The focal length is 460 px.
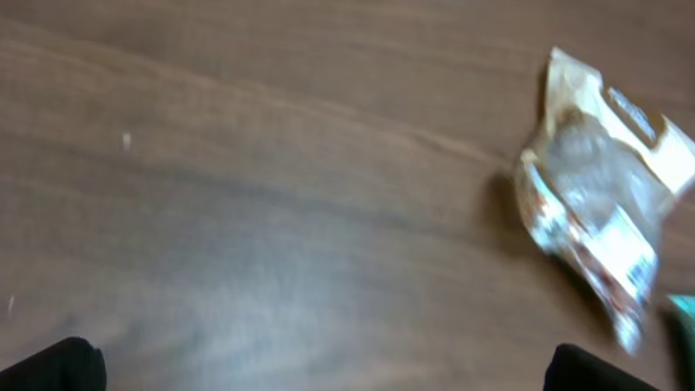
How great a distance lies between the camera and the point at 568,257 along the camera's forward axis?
1.021ft

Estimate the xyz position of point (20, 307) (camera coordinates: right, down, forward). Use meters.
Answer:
(-0.157, 0.054, 0.207)

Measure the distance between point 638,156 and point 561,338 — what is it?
0.169m

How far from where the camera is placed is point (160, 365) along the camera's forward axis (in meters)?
0.219

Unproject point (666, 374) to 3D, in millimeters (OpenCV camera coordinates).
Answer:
(224, 126, 330)

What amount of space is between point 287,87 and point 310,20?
6.6cm

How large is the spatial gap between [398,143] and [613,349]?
20.5 cm

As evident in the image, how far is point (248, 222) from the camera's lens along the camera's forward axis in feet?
0.866

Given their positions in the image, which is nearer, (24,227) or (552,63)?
(24,227)

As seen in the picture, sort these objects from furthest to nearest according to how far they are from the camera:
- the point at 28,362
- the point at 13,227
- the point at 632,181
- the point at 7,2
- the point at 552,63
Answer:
the point at 552,63, the point at 632,181, the point at 7,2, the point at 13,227, the point at 28,362

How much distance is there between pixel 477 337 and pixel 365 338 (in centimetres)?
7.6

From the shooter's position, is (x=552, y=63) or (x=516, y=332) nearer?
(x=516, y=332)

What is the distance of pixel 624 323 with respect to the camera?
309 millimetres

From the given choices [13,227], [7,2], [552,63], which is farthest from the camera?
[552,63]

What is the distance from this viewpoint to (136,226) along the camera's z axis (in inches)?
9.46

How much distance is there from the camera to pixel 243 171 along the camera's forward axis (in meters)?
0.275

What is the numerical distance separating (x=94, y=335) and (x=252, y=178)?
0.394ft

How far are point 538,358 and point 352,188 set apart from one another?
6.40 inches

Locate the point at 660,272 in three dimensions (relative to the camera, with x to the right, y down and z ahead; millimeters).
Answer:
(243, 60, 366)

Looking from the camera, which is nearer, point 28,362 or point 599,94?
point 28,362

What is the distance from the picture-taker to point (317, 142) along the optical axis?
302 mm

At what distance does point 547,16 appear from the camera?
1.462 ft

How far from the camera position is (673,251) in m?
0.380
